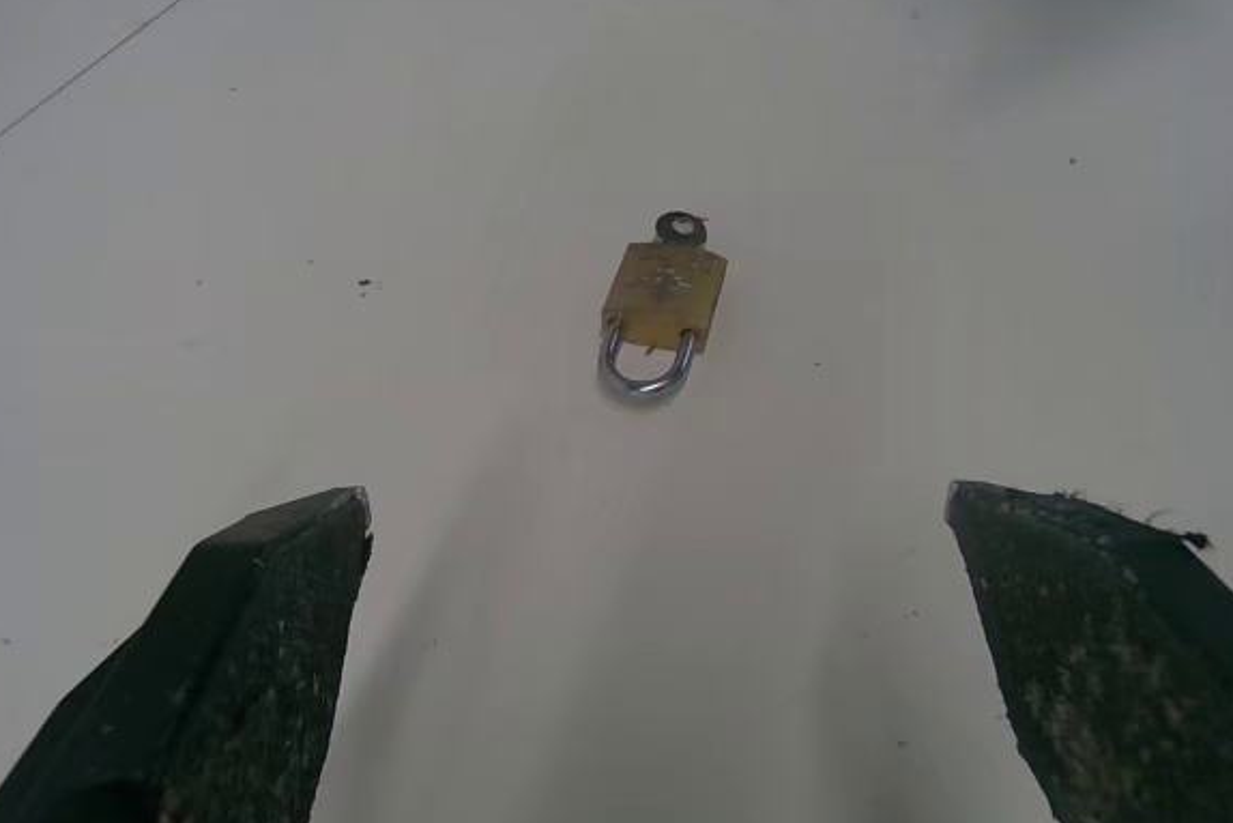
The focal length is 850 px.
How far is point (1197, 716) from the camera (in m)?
0.063
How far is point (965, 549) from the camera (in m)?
0.098
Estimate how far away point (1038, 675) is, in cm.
8.3
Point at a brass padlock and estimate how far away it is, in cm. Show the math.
Position in the image: (666, 286)
Opposite edges: (613, 287), (709, 326)
Span in the image = √((709 − 613)² + (326 − 287)²) = 104 px
True span ≈ 2.3 cm
Distance = focal length × true span ÷ span in the image = 850 × 2.3 ÷ 104 = 18.8 cm
